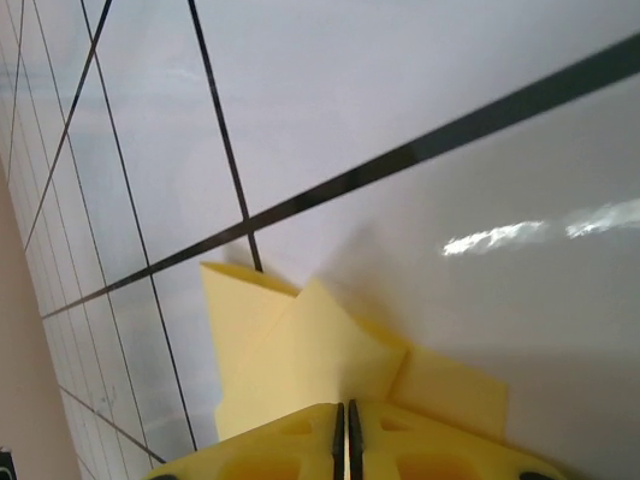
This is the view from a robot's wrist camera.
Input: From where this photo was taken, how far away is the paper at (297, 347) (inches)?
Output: 4.4
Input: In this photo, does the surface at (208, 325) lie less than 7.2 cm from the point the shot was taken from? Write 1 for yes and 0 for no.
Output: 0
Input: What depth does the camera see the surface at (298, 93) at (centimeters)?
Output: 9.7
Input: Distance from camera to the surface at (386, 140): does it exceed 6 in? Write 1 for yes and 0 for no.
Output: 0
